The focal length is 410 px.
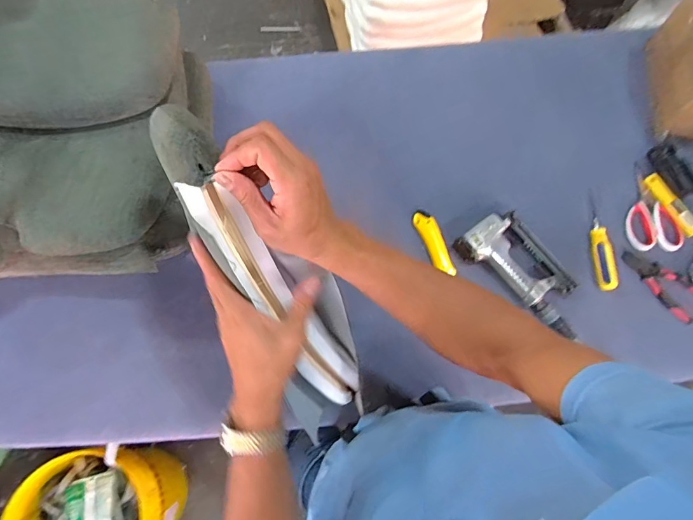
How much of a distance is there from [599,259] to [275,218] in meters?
0.64

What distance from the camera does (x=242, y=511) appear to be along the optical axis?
362 mm

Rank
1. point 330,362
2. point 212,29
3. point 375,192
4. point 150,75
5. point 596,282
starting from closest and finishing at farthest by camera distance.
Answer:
point 330,362 < point 150,75 < point 596,282 < point 375,192 < point 212,29

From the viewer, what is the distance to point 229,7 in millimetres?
1981

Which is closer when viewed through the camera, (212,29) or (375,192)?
(375,192)

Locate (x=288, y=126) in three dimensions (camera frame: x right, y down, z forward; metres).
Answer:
(-0.121, -0.277, 0.845)

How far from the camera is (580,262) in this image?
77.2 cm

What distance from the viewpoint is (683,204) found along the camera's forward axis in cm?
76.4

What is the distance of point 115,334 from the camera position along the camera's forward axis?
732 millimetres

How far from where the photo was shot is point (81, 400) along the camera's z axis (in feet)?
2.30

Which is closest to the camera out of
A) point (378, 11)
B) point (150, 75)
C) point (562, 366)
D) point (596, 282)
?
point (562, 366)

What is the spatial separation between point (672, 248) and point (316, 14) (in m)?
1.85

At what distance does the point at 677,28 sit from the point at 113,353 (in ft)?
4.05

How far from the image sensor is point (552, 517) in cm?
23.2

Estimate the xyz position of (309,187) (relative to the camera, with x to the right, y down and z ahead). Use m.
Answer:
(-0.030, -0.059, 0.332)

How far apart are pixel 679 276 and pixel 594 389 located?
0.58m

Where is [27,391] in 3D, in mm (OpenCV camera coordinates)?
(-537, 222, 685)

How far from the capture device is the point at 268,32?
1.90 metres

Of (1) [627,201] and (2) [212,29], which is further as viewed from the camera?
(2) [212,29]

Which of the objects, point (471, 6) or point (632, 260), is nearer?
point (632, 260)

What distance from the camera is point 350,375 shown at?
1.708 ft

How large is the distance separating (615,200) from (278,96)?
691 millimetres

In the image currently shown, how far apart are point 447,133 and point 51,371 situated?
86.7cm
